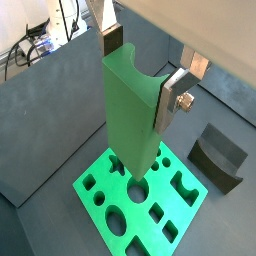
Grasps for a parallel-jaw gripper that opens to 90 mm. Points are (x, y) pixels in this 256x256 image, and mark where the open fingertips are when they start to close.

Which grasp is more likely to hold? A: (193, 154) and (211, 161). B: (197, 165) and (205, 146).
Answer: B

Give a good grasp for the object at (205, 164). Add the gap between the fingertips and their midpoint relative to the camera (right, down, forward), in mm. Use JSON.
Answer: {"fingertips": [[194, 166], [215, 158]], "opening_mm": 65, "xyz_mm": [216, 67, 419]}

